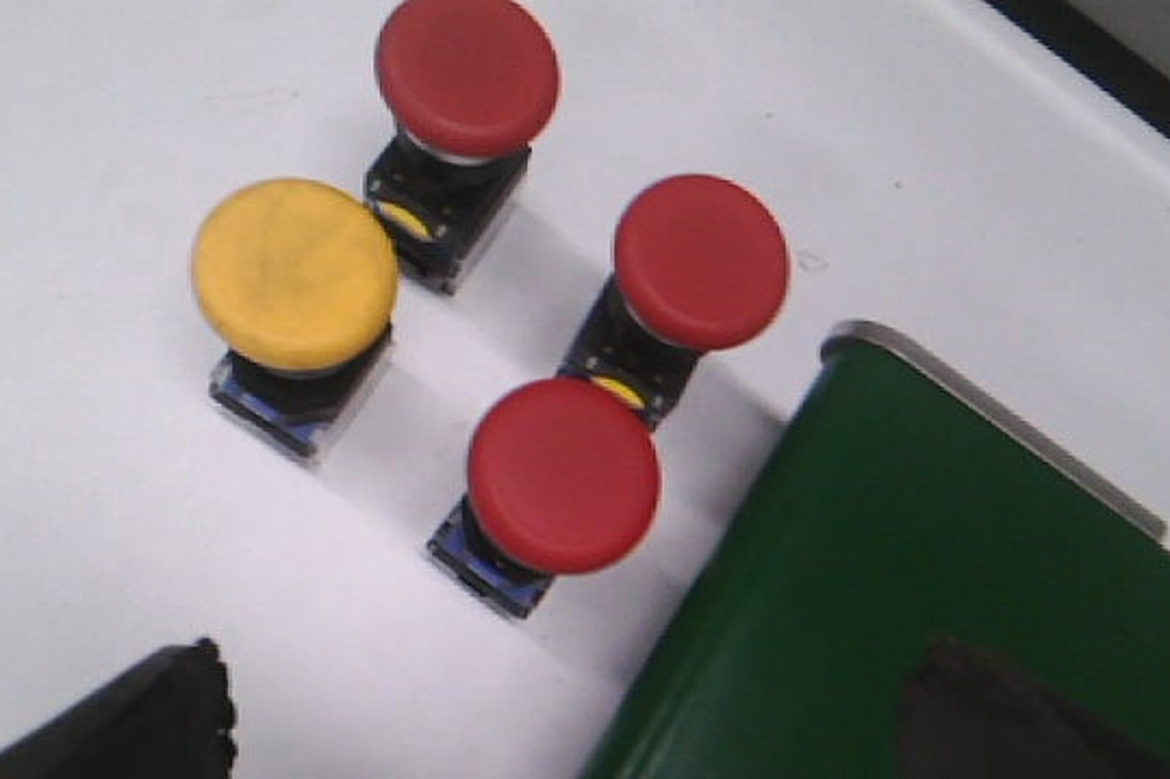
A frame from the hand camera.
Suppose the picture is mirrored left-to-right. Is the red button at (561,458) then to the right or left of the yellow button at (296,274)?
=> left
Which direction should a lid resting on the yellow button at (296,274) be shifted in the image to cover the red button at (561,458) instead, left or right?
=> right
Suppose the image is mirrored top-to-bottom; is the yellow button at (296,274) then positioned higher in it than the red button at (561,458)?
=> no
